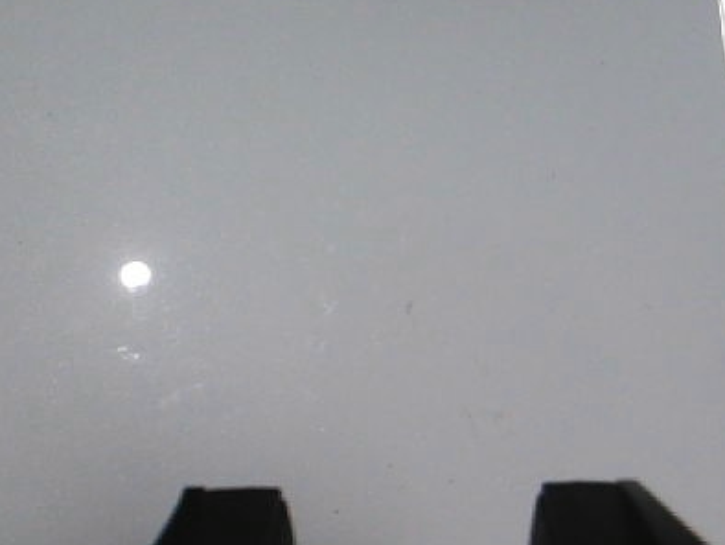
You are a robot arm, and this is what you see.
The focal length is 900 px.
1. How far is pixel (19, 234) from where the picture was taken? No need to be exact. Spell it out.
Forty-one centimetres
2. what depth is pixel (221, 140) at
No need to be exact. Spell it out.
Forty-five centimetres
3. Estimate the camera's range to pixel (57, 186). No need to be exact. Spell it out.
Forty-three centimetres
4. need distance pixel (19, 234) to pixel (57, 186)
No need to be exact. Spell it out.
Three centimetres
